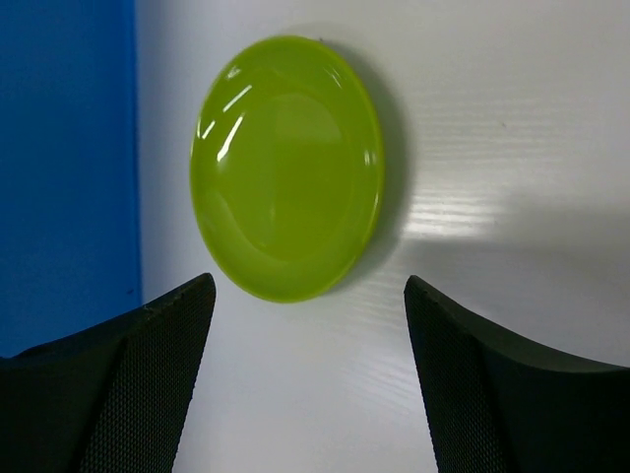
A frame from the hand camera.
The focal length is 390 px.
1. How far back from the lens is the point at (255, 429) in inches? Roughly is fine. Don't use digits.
eleven inches
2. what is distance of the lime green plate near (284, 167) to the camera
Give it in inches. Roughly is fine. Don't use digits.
nine inches
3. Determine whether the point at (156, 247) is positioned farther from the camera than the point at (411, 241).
yes
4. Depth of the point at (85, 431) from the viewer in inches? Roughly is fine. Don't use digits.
three inches
